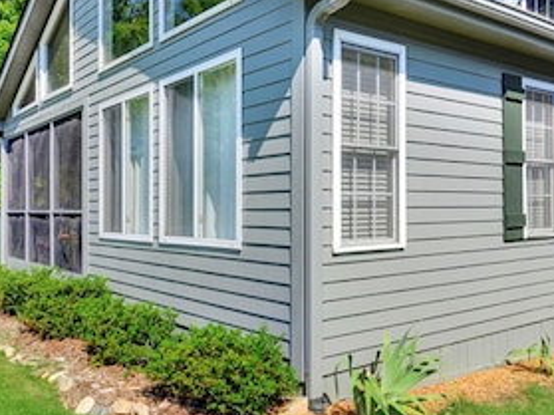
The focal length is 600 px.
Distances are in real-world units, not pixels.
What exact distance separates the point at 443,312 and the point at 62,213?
5.45 metres

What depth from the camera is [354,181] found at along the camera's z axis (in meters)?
4.85

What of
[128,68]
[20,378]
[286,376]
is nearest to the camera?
[286,376]

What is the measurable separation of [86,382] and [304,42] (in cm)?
334

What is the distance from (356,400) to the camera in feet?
14.9

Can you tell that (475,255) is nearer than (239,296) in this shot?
No

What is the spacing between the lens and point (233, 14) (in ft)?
16.9

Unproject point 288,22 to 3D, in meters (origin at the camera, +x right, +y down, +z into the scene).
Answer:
(0.06, -1.38, 4.53)

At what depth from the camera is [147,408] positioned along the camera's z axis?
4.40m

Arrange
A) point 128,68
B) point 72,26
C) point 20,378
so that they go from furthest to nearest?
point 72,26 > point 128,68 > point 20,378

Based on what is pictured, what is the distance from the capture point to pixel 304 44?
4.40 metres

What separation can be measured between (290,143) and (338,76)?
2.09 ft

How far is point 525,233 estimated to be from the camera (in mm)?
6606

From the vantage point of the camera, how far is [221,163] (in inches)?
211

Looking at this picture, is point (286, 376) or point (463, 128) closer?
point (286, 376)

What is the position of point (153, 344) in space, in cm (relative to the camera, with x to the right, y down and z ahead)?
(-120, 132, 562)

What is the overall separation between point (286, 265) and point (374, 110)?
147cm

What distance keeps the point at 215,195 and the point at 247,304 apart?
107cm

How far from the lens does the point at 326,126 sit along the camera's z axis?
4.51 metres

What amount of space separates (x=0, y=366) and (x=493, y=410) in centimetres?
451

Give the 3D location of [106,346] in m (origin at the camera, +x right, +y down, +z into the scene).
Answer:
(-1.64, 1.33, 5.49)

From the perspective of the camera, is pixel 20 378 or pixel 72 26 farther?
pixel 72 26

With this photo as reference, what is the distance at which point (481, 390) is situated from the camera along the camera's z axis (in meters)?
5.50
